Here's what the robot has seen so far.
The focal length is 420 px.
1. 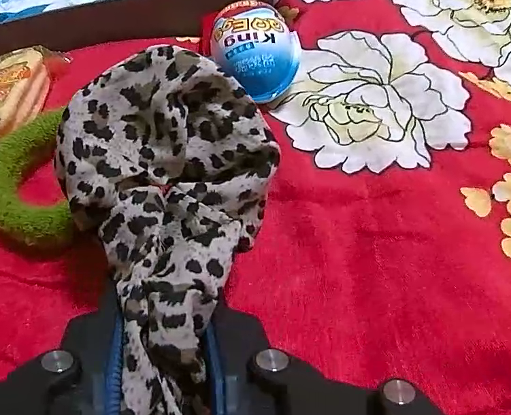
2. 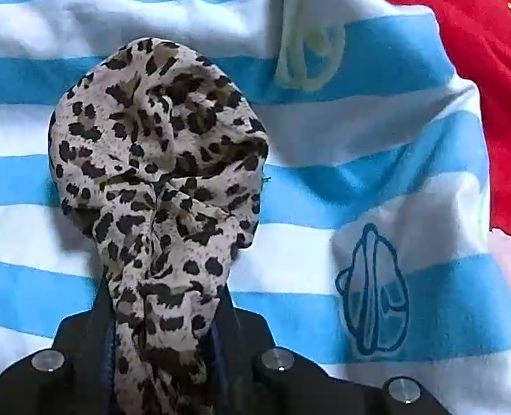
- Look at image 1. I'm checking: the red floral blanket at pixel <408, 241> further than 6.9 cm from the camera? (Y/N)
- Y
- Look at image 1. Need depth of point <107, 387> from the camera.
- It's 7.1 cm away.
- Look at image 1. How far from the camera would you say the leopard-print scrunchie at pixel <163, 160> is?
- Somewhere near 11.1 cm.
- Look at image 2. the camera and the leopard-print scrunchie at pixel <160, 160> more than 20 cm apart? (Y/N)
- N
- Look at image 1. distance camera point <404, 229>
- The camera is 16.5 cm from point <404, 229>.
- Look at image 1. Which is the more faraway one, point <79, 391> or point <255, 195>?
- My answer is point <255, 195>.
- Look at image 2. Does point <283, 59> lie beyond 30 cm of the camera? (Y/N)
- N
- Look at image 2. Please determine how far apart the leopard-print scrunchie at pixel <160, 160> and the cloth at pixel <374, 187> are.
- Just about 6.8 cm.
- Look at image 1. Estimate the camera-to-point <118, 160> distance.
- Looks like 10.7 cm.
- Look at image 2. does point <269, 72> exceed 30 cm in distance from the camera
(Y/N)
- N
